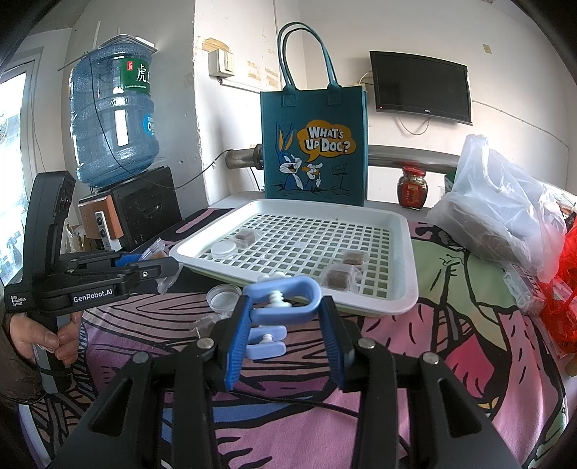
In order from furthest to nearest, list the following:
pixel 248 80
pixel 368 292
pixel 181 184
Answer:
pixel 248 80, pixel 181 184, pixel 368 292

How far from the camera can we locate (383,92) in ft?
3.66

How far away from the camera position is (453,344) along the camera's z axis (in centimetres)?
15.1

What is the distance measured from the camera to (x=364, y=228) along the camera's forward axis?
14.56 inches

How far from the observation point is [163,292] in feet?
0.69

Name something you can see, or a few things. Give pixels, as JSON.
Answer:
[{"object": "blue clip", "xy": [285, 299]}]

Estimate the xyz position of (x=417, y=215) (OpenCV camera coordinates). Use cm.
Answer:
(30.7, -6.5, 45.0)

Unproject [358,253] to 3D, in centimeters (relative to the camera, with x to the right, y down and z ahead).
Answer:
(8.9, 1.2, 26.1)

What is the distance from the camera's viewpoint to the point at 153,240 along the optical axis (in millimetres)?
400

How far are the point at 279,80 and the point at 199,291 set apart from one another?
3.661 feet

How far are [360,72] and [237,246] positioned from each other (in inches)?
61.27

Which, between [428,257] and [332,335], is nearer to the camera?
[332,335]

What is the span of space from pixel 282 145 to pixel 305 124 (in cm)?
7.7

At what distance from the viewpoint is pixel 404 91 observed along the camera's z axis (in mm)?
1057

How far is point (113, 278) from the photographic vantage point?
0.398 feet

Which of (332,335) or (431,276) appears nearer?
(332,335)

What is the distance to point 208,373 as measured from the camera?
0.06 metres

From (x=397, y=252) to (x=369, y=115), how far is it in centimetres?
143.6
